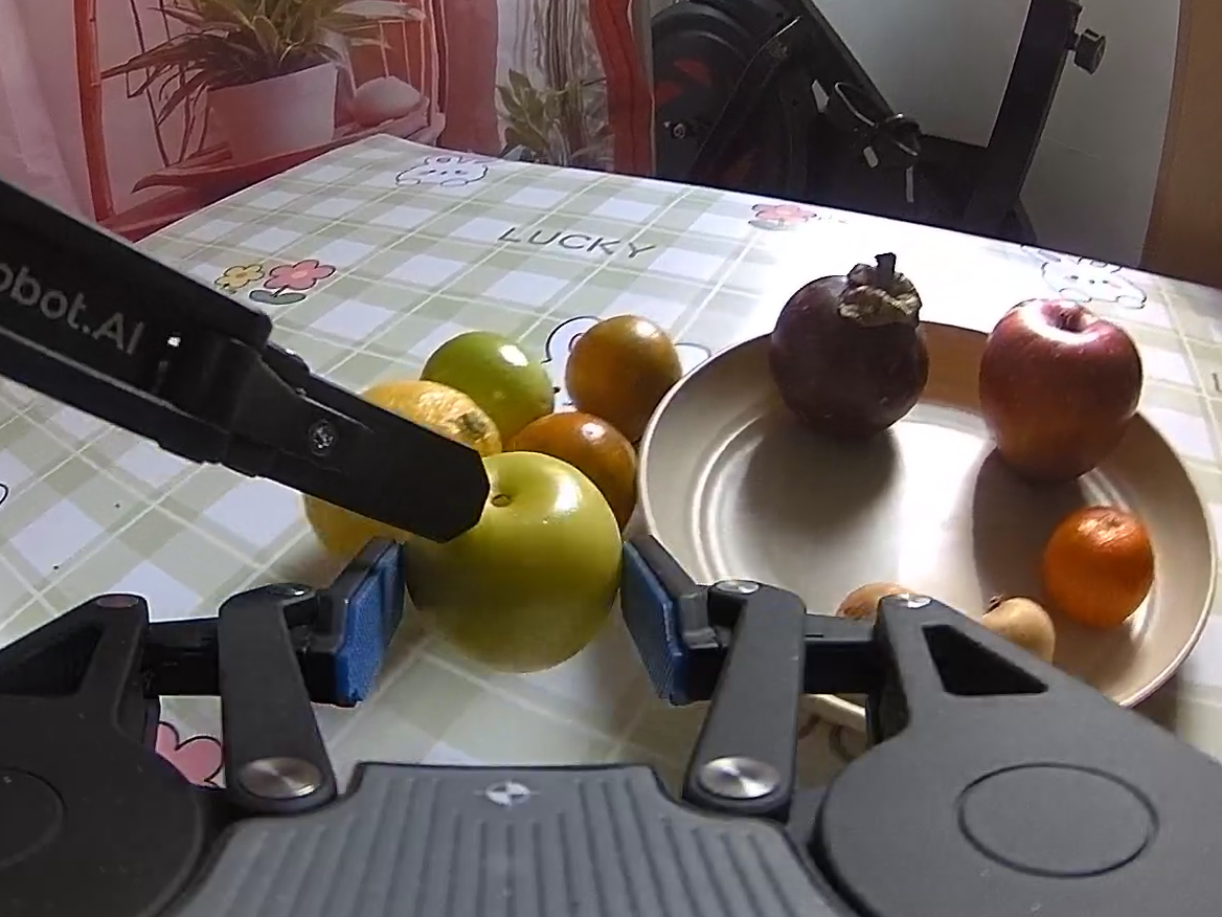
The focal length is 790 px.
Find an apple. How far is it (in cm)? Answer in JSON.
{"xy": [522, 588], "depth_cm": 12.1}
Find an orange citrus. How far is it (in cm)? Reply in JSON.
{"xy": [1098, 560], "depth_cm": 16.6}
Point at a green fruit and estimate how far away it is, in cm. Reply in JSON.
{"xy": [488, 366], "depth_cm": 26.4}
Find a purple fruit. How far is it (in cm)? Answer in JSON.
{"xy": [847, 348], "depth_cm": 24.0}
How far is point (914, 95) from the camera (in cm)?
120.2
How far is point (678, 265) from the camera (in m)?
0.412
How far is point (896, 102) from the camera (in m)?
1.231
